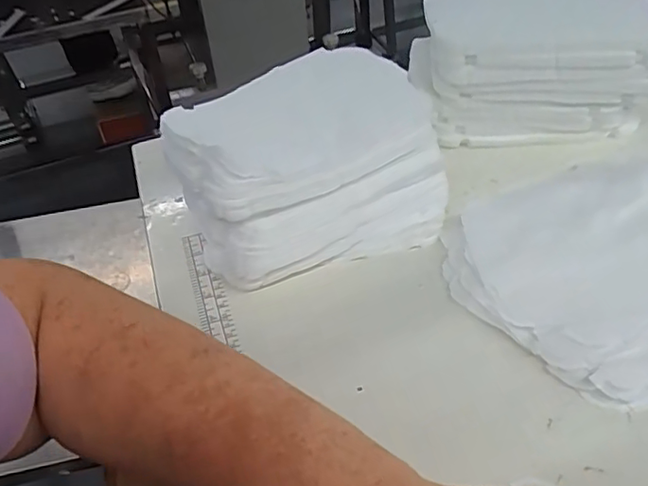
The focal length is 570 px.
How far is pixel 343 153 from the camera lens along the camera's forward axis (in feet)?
1.418

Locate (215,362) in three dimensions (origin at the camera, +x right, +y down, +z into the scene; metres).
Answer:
(-0.055, 0.060, 0.288)

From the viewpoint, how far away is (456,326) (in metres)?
0.397

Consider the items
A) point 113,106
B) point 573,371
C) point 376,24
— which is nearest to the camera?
point 573,371

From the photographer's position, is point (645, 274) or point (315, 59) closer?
point (645, 274)

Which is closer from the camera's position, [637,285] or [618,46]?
[637,285]

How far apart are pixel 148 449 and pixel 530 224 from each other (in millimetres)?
318

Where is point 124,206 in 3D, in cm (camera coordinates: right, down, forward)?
(-32.2, -5.9, 92.1)

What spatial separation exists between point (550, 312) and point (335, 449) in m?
0.192

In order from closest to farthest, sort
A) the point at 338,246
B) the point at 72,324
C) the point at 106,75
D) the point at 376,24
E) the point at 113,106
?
the point at 72,324, the point at 338,246, the point at 106,75, the point at 113,106, the point at 376,24

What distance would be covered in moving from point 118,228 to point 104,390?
2.089 ft

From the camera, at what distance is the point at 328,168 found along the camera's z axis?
1.392 feet

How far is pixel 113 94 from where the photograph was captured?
5.668 feet

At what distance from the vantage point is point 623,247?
0.406 metres

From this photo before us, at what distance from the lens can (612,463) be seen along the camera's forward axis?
318 mm

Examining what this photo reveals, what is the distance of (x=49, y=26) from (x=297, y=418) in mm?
1101

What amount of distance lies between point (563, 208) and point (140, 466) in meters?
0.351

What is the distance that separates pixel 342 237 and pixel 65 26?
0.958 metres

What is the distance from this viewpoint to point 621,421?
336mm

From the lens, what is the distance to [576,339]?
361 mm

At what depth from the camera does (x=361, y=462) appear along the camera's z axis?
10.16 inches

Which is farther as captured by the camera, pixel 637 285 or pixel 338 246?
pixel 338 246

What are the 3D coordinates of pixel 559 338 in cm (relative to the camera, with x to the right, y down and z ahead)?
(15.1, 6.1, 36.5)
